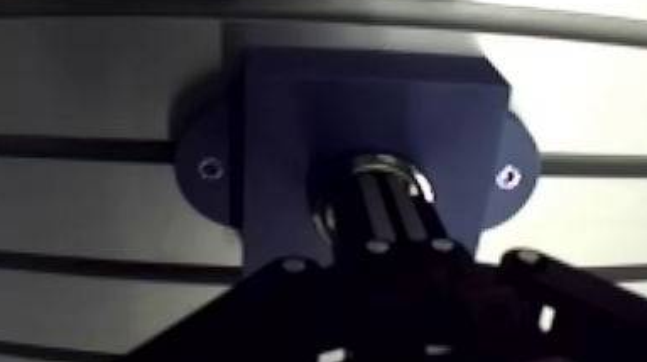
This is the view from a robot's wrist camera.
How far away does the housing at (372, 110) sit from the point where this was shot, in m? 0.179
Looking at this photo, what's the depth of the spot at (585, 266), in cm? 24.4
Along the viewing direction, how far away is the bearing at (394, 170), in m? 0.180
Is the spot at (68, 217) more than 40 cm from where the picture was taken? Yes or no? No.
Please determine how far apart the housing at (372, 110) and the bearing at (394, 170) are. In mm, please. 17
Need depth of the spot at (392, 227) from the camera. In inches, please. 6.0
